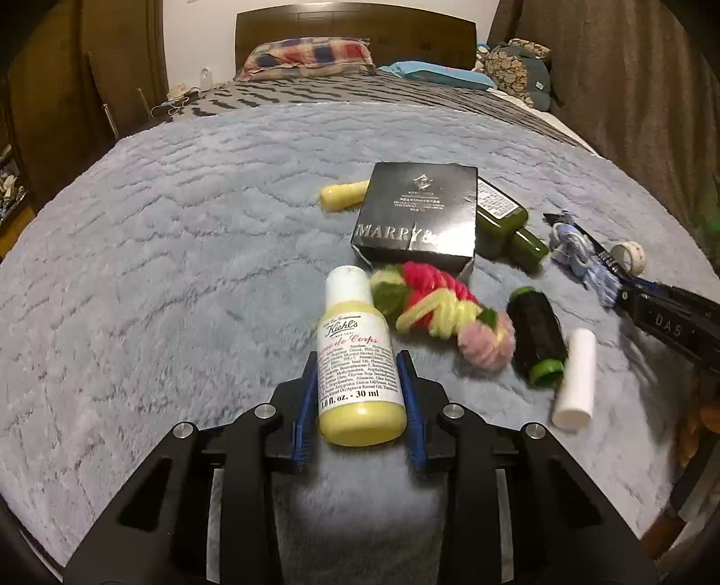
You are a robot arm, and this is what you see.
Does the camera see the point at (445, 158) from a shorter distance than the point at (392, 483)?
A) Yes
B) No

B) No

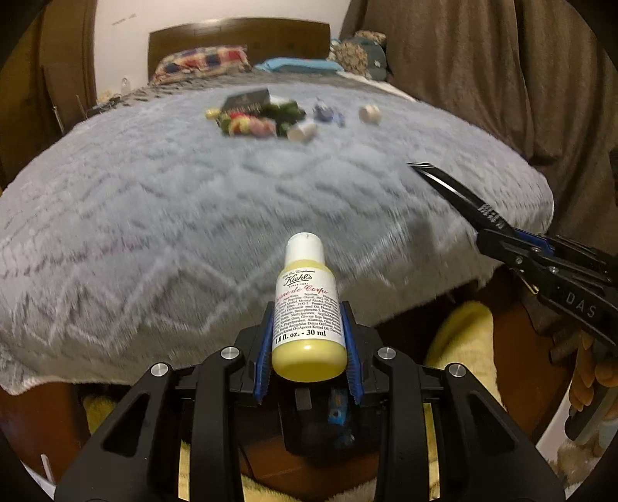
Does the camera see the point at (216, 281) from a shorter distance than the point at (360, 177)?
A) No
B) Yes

B) Yes

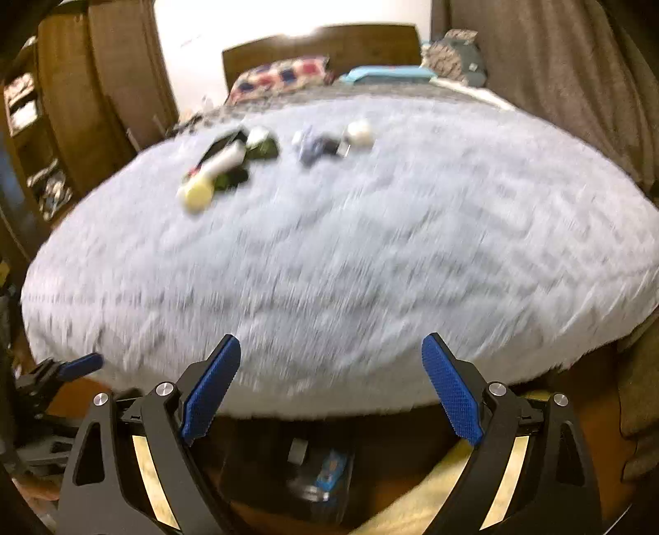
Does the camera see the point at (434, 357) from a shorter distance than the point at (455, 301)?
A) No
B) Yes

B) Yes

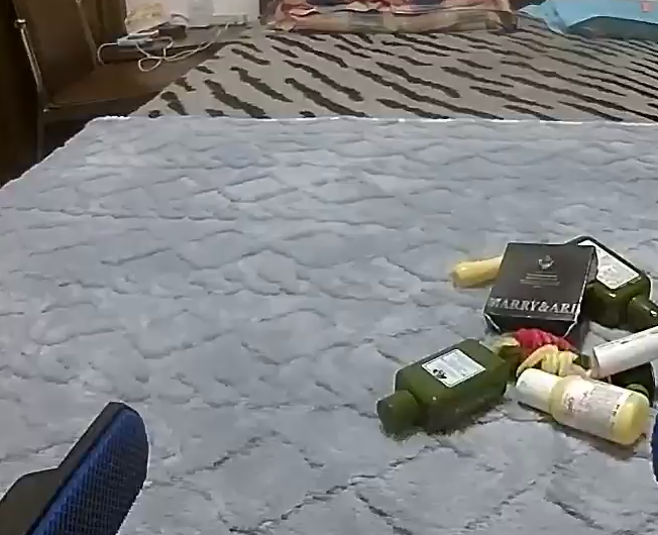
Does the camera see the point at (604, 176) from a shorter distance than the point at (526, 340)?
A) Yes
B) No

B) No

